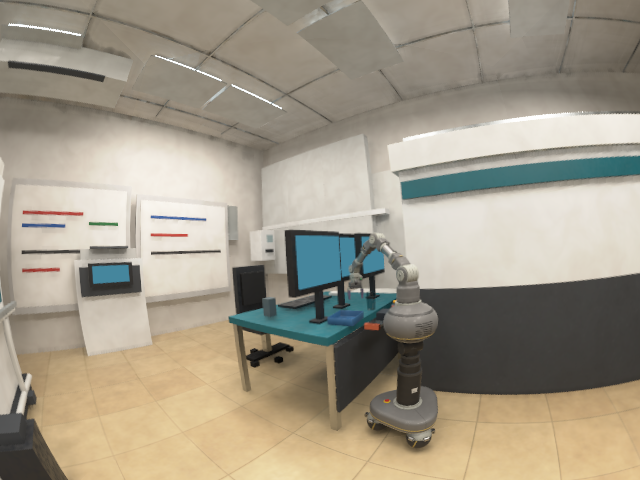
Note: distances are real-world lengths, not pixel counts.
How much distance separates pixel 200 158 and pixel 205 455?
16.176ft

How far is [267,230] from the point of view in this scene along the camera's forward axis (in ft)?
16.792

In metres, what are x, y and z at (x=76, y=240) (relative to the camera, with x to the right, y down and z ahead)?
(-3.531, 0.007, 2.531)

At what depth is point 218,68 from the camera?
281.5 cm

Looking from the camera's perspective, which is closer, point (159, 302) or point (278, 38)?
point (278, 38)

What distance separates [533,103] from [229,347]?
19.618ft

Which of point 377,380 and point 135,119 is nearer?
point 377,380

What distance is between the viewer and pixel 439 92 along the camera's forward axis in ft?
11.703

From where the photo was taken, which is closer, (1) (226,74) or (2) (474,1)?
(2) (474,1)

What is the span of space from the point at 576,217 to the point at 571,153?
49.3cm

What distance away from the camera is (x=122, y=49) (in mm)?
1863

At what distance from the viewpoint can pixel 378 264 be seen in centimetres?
274.8

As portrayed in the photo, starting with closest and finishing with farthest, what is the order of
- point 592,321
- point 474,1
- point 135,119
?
point 592,321, point 474,1, point 135,119

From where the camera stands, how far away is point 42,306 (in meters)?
1.968

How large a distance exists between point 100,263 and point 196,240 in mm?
1912

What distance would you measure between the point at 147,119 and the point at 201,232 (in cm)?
244.2

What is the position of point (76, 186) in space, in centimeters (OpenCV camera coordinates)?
(-362.7, -79.7, 253.6)

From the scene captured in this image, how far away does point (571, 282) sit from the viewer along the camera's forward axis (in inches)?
48.49

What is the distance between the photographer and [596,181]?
3.537ft

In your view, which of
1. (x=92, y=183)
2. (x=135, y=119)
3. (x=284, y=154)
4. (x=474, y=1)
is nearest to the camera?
(x=474, y=1)

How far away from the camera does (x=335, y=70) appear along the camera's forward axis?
123.77 inches

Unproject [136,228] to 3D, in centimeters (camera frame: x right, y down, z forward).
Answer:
(-295.0, -18.5, 339.4)

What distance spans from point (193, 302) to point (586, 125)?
19.249 feet
